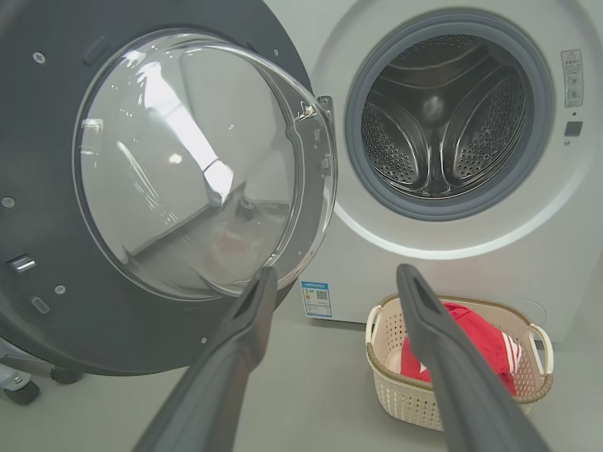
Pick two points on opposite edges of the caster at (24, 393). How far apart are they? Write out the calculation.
Physical size ≈ 4.8 cm
Endpoints: (10, 399), (39, 389)
Apparent size = √((39 - 10)² + (399 - 389)²) = 31 px
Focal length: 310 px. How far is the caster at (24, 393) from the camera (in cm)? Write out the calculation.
Distance = focal length · physical size / apparent size = 310 · 4.8 / 31 = 48.0 cm
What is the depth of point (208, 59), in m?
0.285
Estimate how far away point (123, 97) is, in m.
0.238
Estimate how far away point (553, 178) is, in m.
0.506
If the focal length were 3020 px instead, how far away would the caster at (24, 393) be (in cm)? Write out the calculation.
Distance = focal length · physical size / apparent size = 3020 · 4.8 / 31 = 467.6 cm
